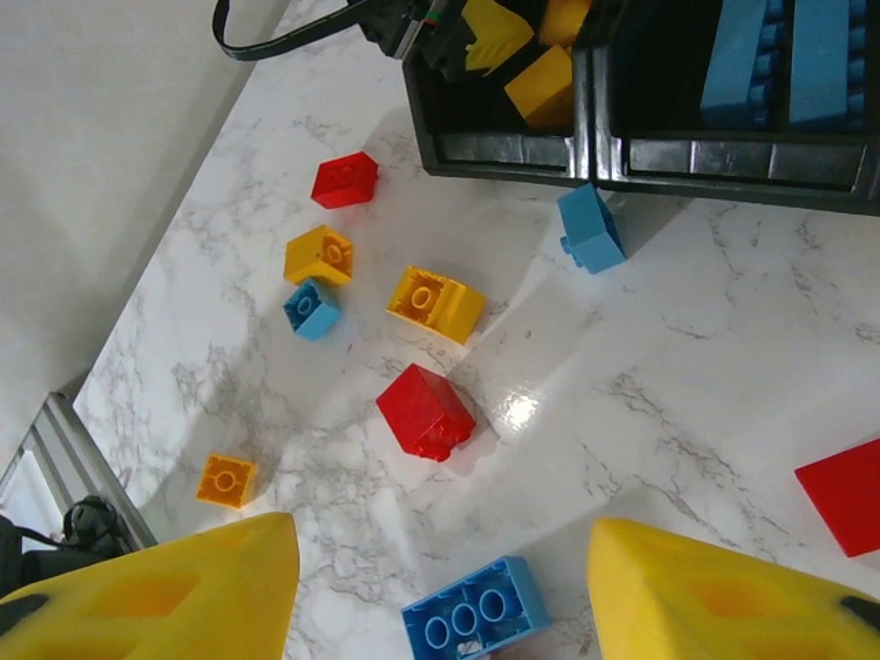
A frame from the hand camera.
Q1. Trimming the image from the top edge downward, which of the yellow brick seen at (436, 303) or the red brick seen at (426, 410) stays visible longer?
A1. The red brick

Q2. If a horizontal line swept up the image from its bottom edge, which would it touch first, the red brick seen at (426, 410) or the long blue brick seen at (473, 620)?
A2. The long blue brick

